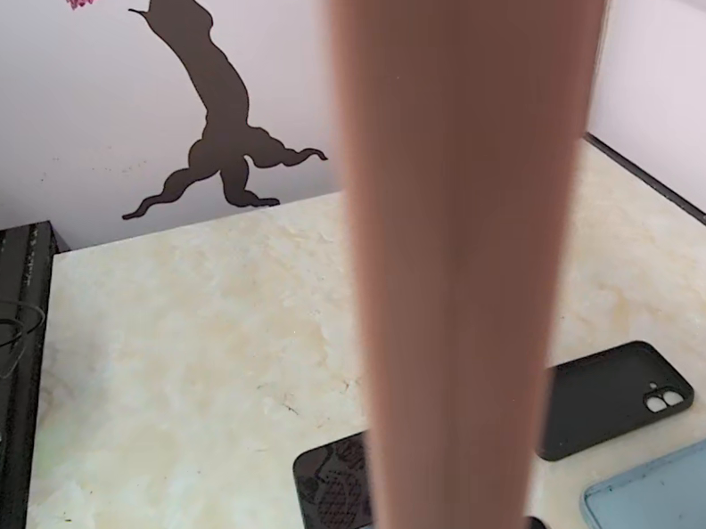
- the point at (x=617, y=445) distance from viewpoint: 0.461 m
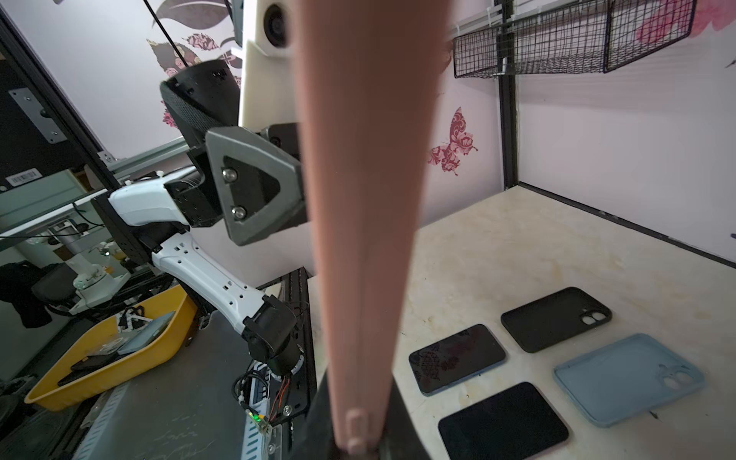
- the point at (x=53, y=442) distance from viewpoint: 0.549 m
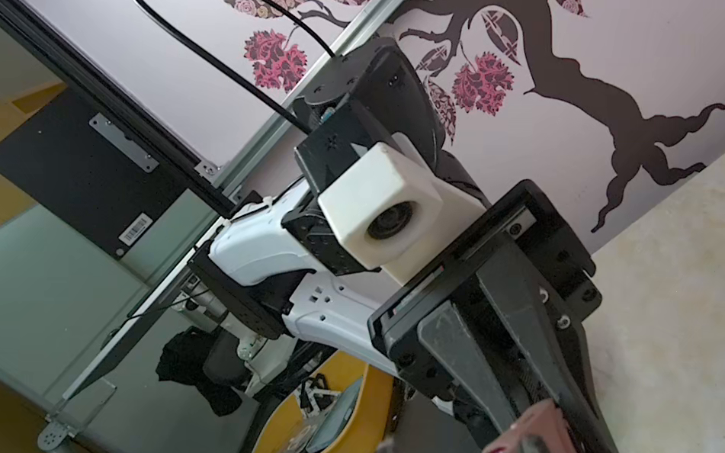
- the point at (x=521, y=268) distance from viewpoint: 0.203 m
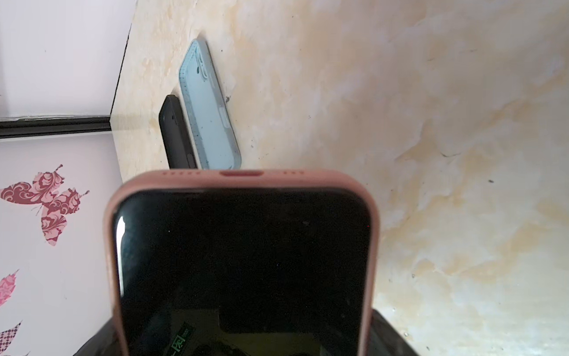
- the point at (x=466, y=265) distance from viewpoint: 0.165 m
